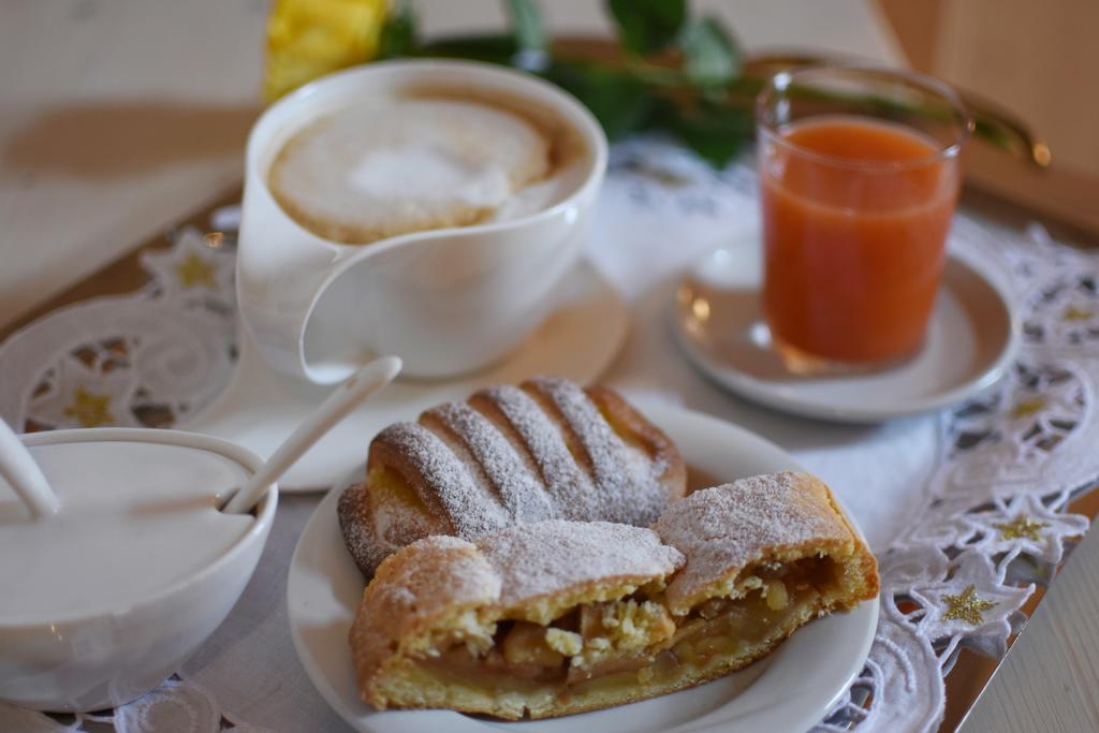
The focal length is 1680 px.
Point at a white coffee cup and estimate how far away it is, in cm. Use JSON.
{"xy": [418, 268], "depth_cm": 47.2}
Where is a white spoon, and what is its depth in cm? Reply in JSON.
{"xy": [314, 428], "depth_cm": 40.3}
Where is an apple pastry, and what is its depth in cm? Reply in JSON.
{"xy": [604, 601], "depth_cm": 39.6}
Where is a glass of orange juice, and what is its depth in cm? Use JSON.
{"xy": [855, 211], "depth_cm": 50.2}
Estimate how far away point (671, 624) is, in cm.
39.8
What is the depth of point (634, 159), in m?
0.647
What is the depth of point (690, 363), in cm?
53.1
